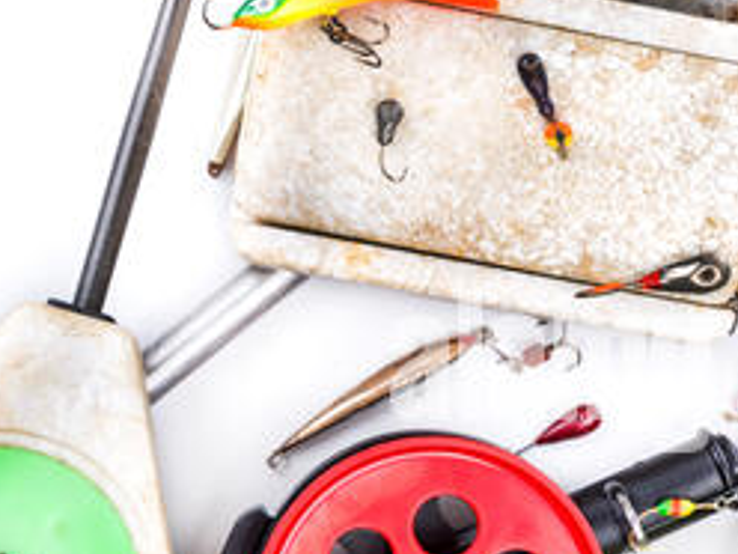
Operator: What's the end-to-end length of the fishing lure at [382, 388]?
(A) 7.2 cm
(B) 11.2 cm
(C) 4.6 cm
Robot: C
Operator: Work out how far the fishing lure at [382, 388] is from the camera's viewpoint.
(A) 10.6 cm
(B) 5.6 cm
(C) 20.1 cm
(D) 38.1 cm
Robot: D
